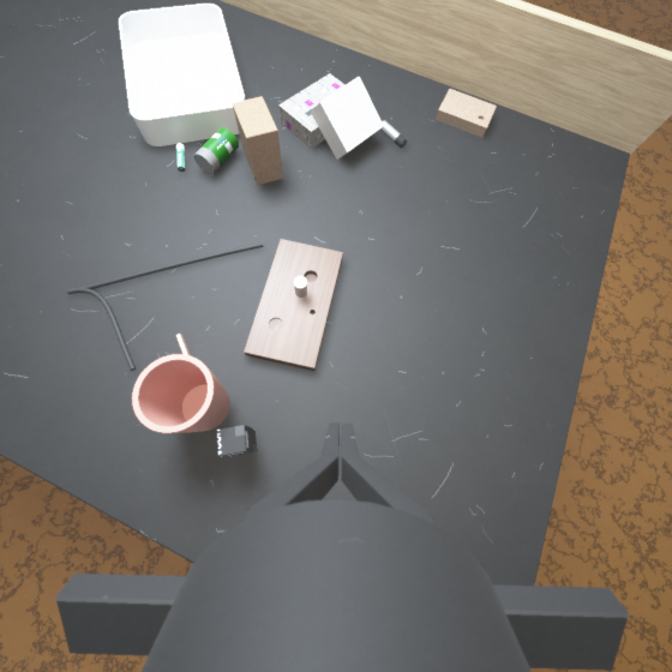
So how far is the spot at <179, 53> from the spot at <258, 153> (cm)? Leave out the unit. 31.4
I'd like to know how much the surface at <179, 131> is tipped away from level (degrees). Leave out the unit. 90
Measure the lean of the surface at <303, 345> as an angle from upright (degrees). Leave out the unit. 90
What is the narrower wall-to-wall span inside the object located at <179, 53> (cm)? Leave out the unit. 15.3
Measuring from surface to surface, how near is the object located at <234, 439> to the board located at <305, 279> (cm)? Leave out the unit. 8.1
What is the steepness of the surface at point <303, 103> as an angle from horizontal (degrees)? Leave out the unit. 0
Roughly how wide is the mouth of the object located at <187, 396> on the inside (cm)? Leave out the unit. 6.0
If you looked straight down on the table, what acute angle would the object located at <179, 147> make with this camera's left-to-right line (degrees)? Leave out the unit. 80
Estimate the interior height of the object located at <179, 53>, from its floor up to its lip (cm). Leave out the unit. 3.9
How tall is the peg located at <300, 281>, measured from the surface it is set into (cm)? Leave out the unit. 2.7
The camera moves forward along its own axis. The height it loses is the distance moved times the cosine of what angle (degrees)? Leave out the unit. 19
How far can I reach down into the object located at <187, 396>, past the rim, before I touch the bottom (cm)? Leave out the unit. 8.6
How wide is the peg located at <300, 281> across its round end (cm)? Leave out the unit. 1.5
